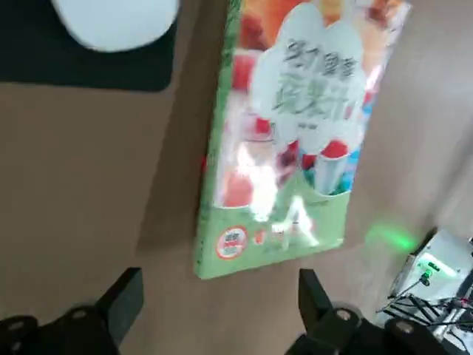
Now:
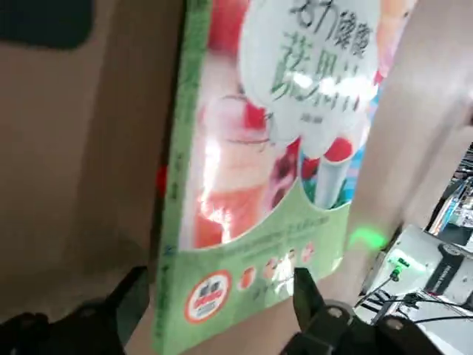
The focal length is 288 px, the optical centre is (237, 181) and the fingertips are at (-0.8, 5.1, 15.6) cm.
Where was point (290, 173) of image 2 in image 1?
[291, 164]
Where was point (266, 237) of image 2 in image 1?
[273, 208]
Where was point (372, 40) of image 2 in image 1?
[359, 68]
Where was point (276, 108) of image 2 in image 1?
[277, 119]
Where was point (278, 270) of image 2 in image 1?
[285, 235]
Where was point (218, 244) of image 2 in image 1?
[238, 206]
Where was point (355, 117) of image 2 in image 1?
[348, 125]
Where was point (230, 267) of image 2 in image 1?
[246, 225]
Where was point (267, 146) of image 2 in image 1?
[271, 144]
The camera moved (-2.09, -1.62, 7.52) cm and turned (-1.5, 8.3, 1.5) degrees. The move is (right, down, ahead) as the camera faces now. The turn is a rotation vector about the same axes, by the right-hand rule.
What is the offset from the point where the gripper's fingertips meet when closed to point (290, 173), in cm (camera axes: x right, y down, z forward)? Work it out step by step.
Same point in image 1: (291, 164)
Lens distortion: small
Without the rotation = (291, 164) rotated by (1.5, -8.3, -1.5) degrees = (248, 156)
Parallax in x = 248 - 290 = -42 px
Pixels from centre = 248 - 237 = 11 px
Depth = (focal length * move right - pixels from centre * move ahead) / parallax = (288 * (-2.09) - 11 * 7.52) / (-42) = (-601.92 - 82.72) / (-42) = -684.64 / (-42) = 16.3 cm
Right of the camera = (x - centre x) * depth / focal length = (290 - 237) * 16.3 / 288 = 3.0 cm
Down from the camera = (y - centre y) * depth / focal length = (173 - 181) * 16.3 / 288 = -0.5 cm
From the fingertips = (right, down, depth) - fingertips = (3.0, -0.5, 16.3) - (-0.8, 5.1, 15.6) = (3.8, -5.6, 0.7) cm
Between the fingers? no
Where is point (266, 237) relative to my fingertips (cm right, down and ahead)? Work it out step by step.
Same point in image 1: (273, 208)
Lens distortion: small
Without the rotation = (273, 208) rotated by (1.5, -8.3, -1.5) degrees = (232, 200)
Parallax in y = 200 - 237 = -37 px
Pixels from centre = 200 - 181 = 19 px
Depth = (focal length * move down - pixels from centre * move ahead) / parallax = (288 * (-1.62) - 19 * 7.52) / (-37) = (-466.56 - 142.88) / (-37) = -609.44 / (-37) = 16.5 cm
Right of the camera = (x - centre x) * depth / focal length = (266 - 237) * 16.5 / 288 = 1.7 cm
Down from the camera = (y - centre y) * depth / focal length = (237 - 181) * 16.5 / 288 = 3.2 cm
From the fingertips = (right, down, depth) - fingertips = (1.7, 3.2, 16.5) - (-0.8, 5.1, 15.6) = (2.5, -1.9, 0.9) cm
Between the fingers? maybe
